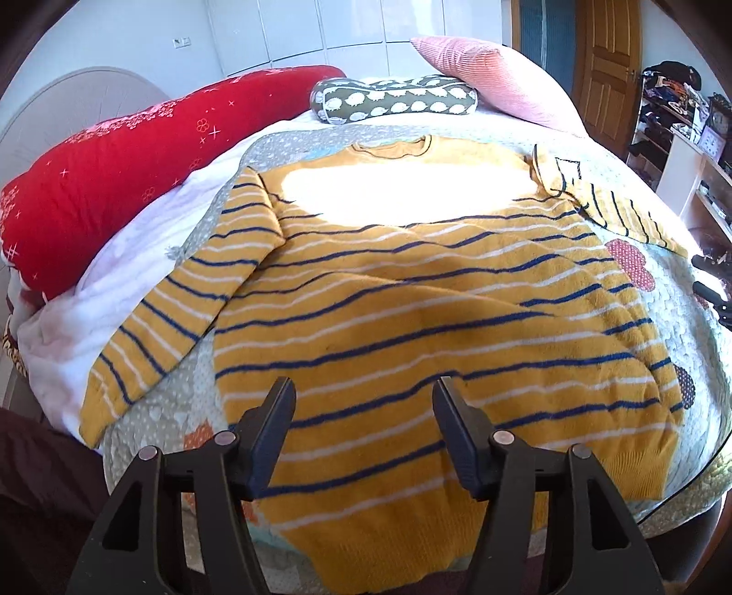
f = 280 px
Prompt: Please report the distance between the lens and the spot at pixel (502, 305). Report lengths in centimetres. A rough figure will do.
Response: 18 centimetres.

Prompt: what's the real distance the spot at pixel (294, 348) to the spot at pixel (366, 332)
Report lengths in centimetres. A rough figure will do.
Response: 5 centimetres.

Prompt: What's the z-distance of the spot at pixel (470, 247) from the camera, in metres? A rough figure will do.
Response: 0.25 metres.

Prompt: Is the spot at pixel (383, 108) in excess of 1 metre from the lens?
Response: No.

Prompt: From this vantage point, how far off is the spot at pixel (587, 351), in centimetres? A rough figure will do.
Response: 15 centimetres.

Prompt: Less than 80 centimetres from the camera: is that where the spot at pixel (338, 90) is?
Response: Yes.

